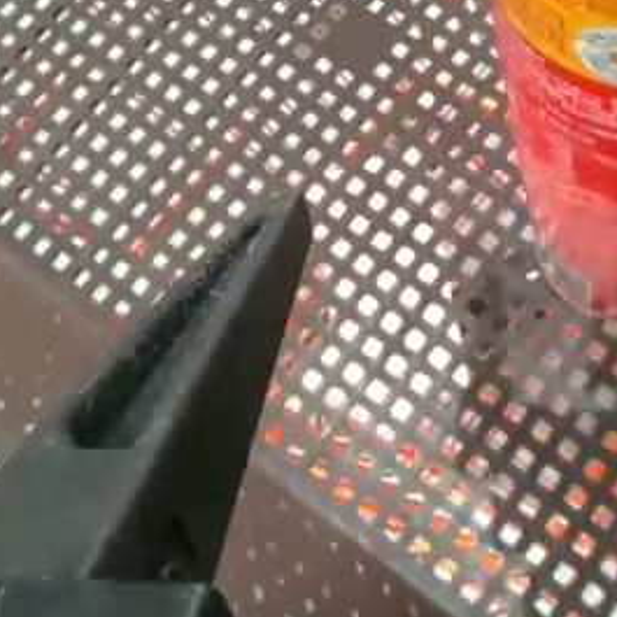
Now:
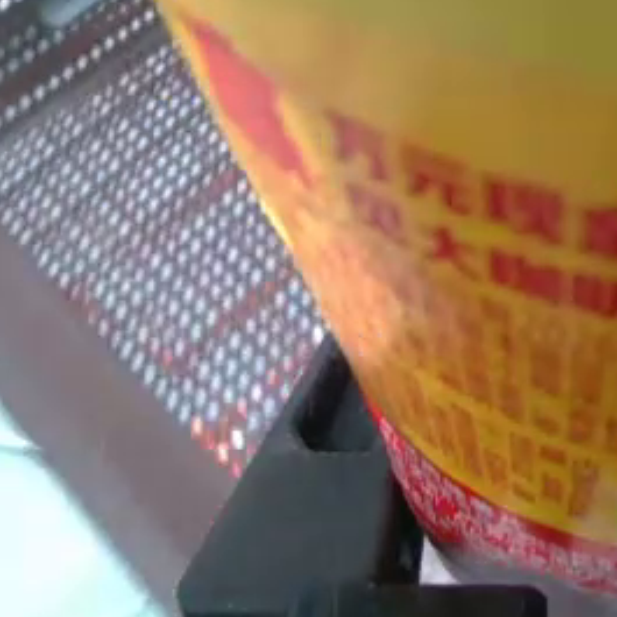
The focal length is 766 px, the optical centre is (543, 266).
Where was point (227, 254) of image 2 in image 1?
[163, 59]
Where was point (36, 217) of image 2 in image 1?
out of view
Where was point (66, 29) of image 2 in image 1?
out of view
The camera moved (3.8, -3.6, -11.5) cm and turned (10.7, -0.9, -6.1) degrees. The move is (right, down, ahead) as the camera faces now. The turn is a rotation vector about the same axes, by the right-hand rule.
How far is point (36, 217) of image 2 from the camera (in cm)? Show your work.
Same point in image 1: out of view, so can't triangulate
Depth ≈ 45.6 cm
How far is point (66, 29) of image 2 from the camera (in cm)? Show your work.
Same point in image 1: out of view, so can't triangulate
Depth ≈ 45.9 cm
